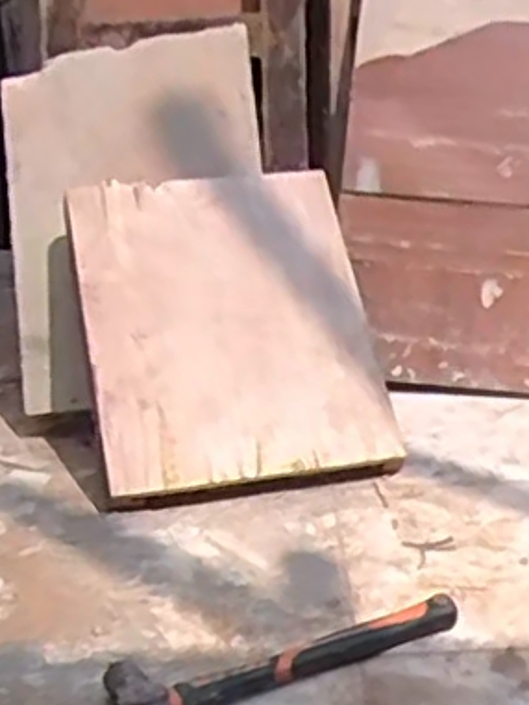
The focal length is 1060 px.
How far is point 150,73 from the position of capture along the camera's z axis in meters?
1.631

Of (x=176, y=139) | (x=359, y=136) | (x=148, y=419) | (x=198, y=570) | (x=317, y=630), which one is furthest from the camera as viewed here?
(x=359, y=136)

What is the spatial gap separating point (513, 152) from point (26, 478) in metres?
0.961

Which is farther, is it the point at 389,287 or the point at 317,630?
the point at 389,287

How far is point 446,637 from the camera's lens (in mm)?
1077

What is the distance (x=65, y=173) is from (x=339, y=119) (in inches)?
19.15

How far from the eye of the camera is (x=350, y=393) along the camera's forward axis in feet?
4.752

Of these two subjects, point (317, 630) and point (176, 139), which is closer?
point (317, 630)

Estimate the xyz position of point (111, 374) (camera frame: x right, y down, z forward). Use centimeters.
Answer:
(-19.7, 3.0, 138.5)

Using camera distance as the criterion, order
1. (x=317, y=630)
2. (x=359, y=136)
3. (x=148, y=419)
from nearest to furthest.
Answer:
(x=317, y=630)
(x=148, y=419)
(x=359, y=136)

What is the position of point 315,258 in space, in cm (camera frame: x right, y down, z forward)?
(7.6, -13.9, 157.9)

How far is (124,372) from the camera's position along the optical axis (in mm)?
1392

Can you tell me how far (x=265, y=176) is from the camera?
5.309 ft

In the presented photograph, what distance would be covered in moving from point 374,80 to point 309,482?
757mm

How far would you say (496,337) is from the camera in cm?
174.8

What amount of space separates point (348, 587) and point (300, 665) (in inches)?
7.20

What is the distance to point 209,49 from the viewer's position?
166.3 centimetres

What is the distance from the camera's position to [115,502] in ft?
4.466

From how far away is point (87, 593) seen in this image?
1.160 m

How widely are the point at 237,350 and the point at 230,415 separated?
0.103 meters

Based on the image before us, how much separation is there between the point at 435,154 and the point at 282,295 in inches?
17.53

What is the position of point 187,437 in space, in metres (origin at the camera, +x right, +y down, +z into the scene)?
(-0.099, 0.111, 1.372)

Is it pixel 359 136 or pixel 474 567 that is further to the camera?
pixel 359 136
